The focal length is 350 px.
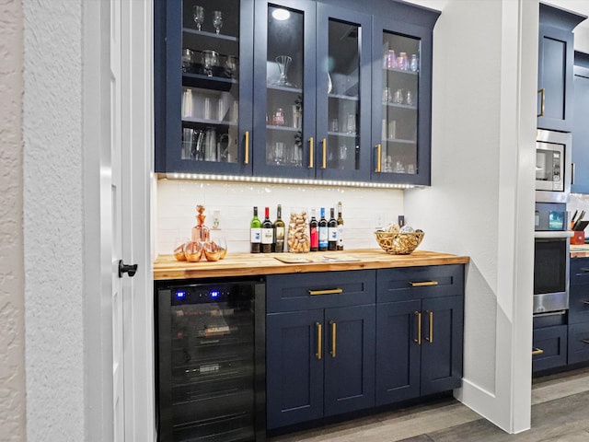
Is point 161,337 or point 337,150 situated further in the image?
point 337,150

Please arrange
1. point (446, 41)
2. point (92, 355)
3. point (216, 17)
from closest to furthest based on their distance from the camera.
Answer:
point (92, 355) → point (216, 17) → point (446, 41)

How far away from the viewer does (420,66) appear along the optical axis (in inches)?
99.0

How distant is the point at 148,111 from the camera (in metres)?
1.51

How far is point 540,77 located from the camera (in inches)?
101

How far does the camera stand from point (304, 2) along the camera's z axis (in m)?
2.17

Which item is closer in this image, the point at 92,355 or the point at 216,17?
the point at 92,355

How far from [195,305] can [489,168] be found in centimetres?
186

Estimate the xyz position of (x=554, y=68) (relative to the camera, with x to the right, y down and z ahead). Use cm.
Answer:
(193, -113, 260)

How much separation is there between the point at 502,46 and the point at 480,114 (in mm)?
383

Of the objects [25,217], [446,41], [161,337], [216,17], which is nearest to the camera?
[25,217]

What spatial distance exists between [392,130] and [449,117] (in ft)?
1.27

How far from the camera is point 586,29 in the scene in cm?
330

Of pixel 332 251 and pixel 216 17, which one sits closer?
pixel 216 17

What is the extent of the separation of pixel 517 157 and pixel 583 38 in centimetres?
244

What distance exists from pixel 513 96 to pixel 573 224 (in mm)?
2072

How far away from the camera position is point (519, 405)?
1961mm

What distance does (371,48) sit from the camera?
2.36 m

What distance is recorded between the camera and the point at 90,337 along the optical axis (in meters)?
0.43

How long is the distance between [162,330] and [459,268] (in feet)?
5.93

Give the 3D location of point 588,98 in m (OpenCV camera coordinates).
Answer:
(2.56, -1.07, 3.05)

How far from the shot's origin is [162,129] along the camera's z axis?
1.91 meters

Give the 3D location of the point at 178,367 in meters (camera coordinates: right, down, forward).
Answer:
(-0.55, 0.69, 1.66)
